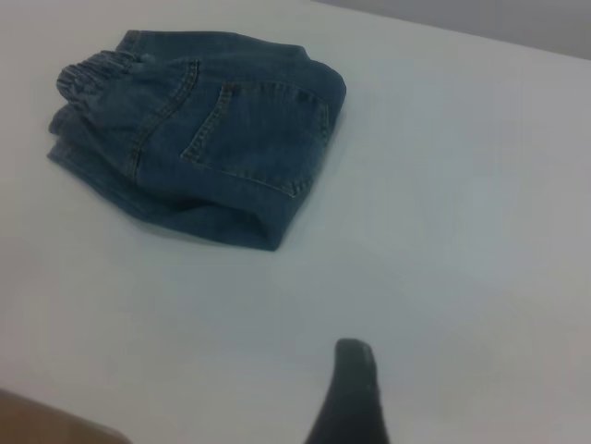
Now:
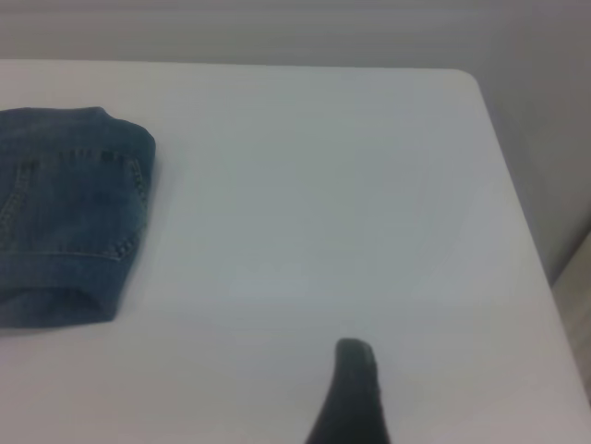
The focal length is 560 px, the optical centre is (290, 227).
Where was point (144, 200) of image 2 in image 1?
[325, 145]
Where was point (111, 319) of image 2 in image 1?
[274, 250]
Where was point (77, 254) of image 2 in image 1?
[259, 182]
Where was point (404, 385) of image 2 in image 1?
[550, 397]
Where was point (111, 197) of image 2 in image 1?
[298, 136]
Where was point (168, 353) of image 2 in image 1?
[319, 296]
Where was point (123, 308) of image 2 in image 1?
[286, 242]
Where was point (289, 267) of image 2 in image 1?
[453, 246]
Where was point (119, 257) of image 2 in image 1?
[294, 195]
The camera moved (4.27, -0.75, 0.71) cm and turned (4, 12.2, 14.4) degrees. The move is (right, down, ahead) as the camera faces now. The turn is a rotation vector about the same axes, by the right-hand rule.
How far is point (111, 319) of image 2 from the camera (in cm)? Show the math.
Match in image 1: (274, 250)
Lens distortion: small
Without the rotation = (274, 250) rotated by (-4, -12.2, -14.4) degrees = (164, 309)
Disparity in x = 164 − 111 = 53 px
Pixels from centre = 164 − 290 = -126 px
Depth = (focal length × move right − pixels from centre × move ahead) / disparity = (560 × 4.27 − (-126) × 0.71) / 53 = (2391.2 − (-89.46)) / 53 = 2480.66 / 53 = 46.8 cm
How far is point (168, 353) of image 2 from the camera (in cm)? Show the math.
Match in image 1: (319, 296)
Lens distortion: small
Without the rotation = (319, 296) rotated by (-4, -12.2, -14.4) degrees = (222, 342)
Disparity in x = 222 − 168 = 54 px
Pixels from centre = 222 − 290 = -68 px
Depth = (focal length × move right − pixels from centre × move ahead) / disparity = (560 × 4.27 − (-68) × 0.71) / 54 = (2391.2 − (-48.28)) / 54 = 2439.48 / 54 = 45.2 cm
